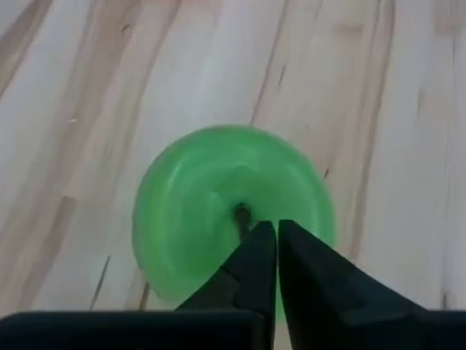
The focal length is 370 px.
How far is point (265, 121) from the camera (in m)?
0.208
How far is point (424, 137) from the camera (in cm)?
22.3
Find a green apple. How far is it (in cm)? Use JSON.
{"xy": [228, 167], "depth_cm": 12.4}
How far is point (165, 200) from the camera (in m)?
0.122
